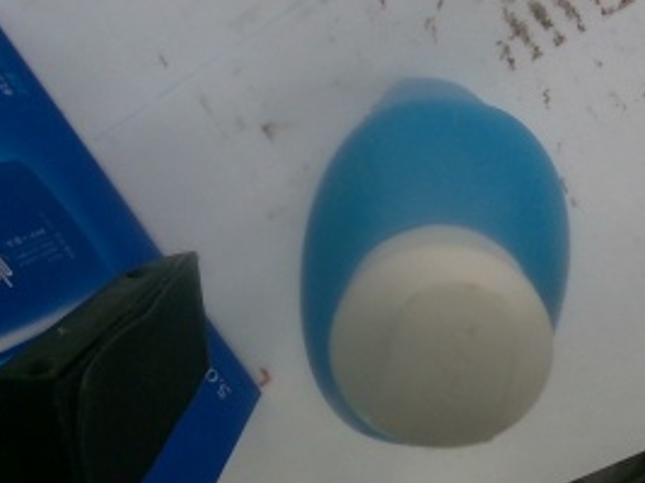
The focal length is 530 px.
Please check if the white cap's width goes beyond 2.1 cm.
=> Yes.
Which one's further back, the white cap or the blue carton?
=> blue carton
